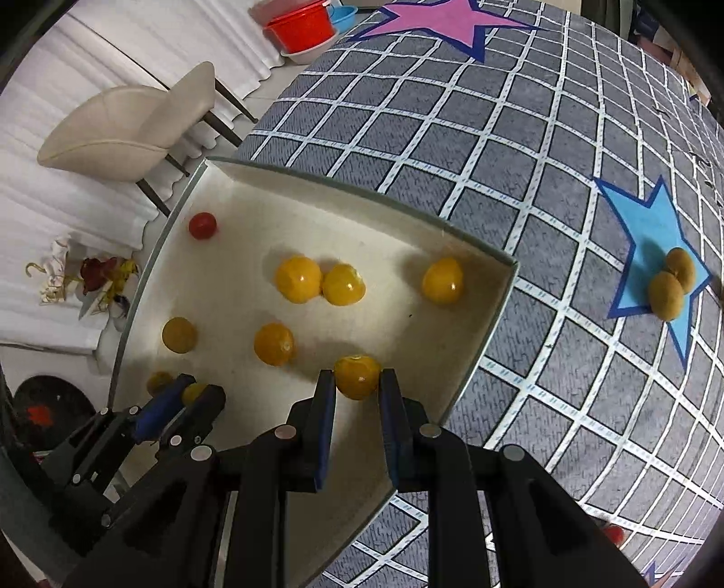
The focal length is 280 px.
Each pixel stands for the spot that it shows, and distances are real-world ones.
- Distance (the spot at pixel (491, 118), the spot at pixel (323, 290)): 15.8cm
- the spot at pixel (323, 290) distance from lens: 13.8cm
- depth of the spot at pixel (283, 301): 15.3cm
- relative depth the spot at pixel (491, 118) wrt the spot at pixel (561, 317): 2.6cm
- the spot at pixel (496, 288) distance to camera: 10.7cm
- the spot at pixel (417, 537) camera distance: 11.1cm
